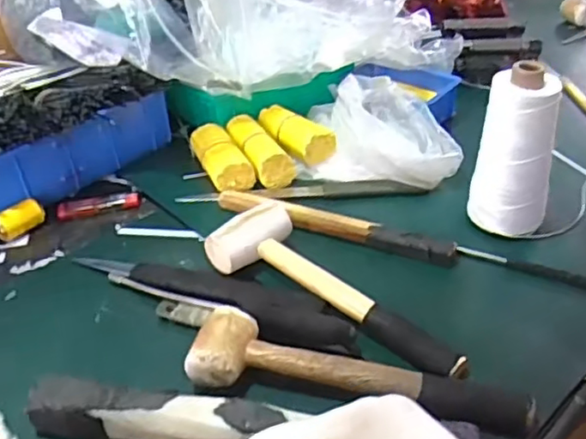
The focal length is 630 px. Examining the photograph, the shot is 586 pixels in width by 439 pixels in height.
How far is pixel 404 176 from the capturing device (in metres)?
0.706

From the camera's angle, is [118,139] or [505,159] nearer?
[505,159]

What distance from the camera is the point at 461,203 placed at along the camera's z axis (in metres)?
0.684

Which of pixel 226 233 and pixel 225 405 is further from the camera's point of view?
pixel 226 233

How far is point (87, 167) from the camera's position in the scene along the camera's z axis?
0.764 m

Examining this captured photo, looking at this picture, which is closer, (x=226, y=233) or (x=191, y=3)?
(x=226, y=233)

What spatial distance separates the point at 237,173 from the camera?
28.23 inches

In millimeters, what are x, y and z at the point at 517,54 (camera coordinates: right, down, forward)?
(357, -263, 966)

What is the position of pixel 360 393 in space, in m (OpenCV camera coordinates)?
(0.052, 0.132, 0.475)

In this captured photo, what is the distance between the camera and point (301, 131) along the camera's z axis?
76.9 centimetres

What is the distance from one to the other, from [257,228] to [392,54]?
39.1cm

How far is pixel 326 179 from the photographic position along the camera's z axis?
74.3cm

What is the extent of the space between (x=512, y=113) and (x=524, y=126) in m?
0.017

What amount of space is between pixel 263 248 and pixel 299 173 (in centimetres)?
17.6

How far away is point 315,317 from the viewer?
0.523 metres

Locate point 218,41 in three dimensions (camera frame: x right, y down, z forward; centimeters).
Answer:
(-9.5, -22.9, 81.6)

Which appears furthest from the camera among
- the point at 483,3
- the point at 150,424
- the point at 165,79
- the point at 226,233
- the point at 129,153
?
the point at 483,3

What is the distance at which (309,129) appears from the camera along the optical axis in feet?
2.511

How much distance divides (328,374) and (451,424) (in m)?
0.101

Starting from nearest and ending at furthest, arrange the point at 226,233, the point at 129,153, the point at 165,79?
the point at 226,233 → the point at 165,79 → the point at 129,153

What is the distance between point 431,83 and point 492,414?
53.7 centimetres

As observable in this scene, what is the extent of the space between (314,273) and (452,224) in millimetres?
196

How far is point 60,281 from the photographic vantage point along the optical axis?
0.630 metres
